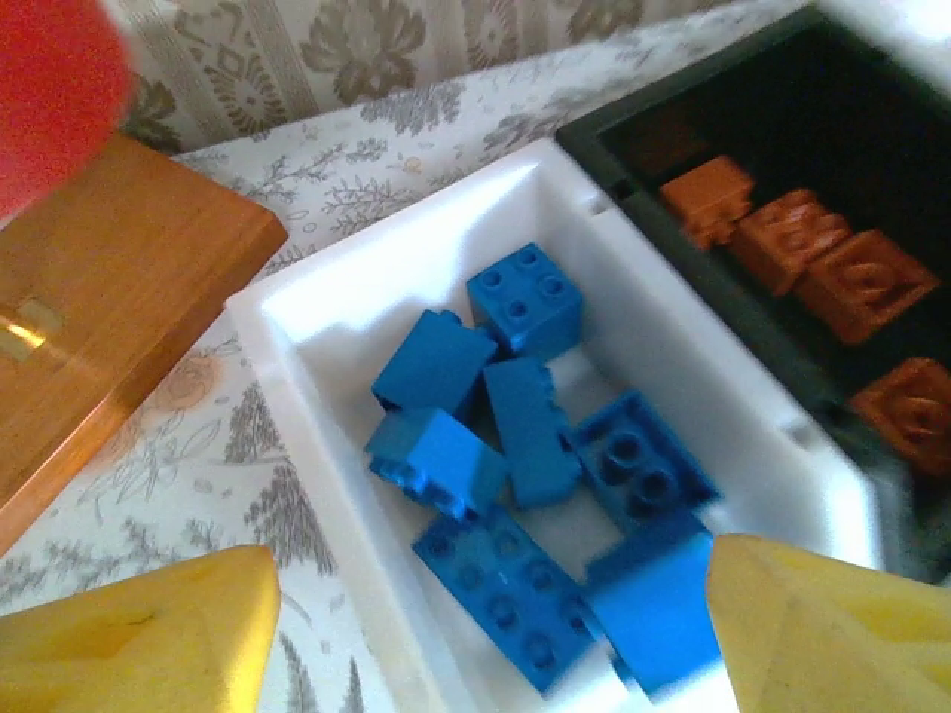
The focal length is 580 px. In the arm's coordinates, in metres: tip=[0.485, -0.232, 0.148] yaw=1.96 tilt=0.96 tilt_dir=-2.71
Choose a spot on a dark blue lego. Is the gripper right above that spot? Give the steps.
Dark blue lego: at (491, 565)
Where the gripper would land: (512, 621)
Gap right in the image: about -0.007 m
Gap up in the image: about 0.018 m
Image right, in the arm's axes = (cos(yaw), sin(yaw)) = (cos(1.96), sin(1.96)) = (-0.379, 0.925)
Image up, in the arm's axes = (-sin(yaw), cos(yaw)) = (-0.925, -0.379)
Move = gap right * image right + gap up * image up = -0.007 * (-0.379, 0.925) + 0.018 * (-0.925, -0.379) = (-0.014, -0.013) m
Target = tip + move = (0.485, -0.232) + (-0.014, -0.013) = (0.471, -0.245) m
Length of the move = sqrt((-0.014)^2 + (-0.013)^2) = 0.019 m
Lined up (within 0.02 m)? 0.019 < 0.02, so yes
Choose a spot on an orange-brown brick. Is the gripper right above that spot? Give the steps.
Orange-brown brick: at (867, 281)
Where the gripper would land: (512, 621)
Gap right in the image: about 0.144 m
Gap up in the image: about 0.120 m
Image right, in the arm's axes = (cos(yaw), sin(yaw)) = (cos(1.96), sin(1.96)) = (-0.379, 0.925)
Image up, in the arm's axes = (-sin(yaw), cos(yaw)) = (-0.925, -0.379)
Move = gap right * image right + gap up * image up = 0.144 * (-0.379, 0.925) + 0.120 * (-0.925, -0.379) = (-0.166, 0.088) m
Target = tip + move = (0.485, -0.232) + (-0.166, 0.088) = (0.319, -0.144) m
Length of the move = sqrt((-0.166)^2 + 0.088^2) = 0.188 m
Lined up (within 0.02 m)? 0.188 >= 0.02, so no
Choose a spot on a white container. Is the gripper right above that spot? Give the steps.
White container: at (321, 326)
Where the gripper would land: (512, 621)
Gap right in the image: about -0.061 m
Gap up in the image: about 0.090 m
Image right, in the arm's axes = (cos(yaw), sin(yaw)) = (cos(1.96), sin(1.96)) = (-0.379, 0.925)
Image up, in the arm's axes = (-sin(yaw), cos(yaw)) = (-0.925, -0.379)
Move = gap right * image right + gap up * image up = -0.061 * (-0.379, 0.925) + 0.090 * (-0.925, -0.379) = (-0.060, -0.091) m
Target = tip + move = (0.485, -0.232) + (-0.060, -0.091) = (0.425, -0.323) m
Length of the move = sqrt((-0.060)^2 + (-0.091)^2) = 0.109 m
Lined up (within 0.02 m)? 0.109 >= 0.02, so no
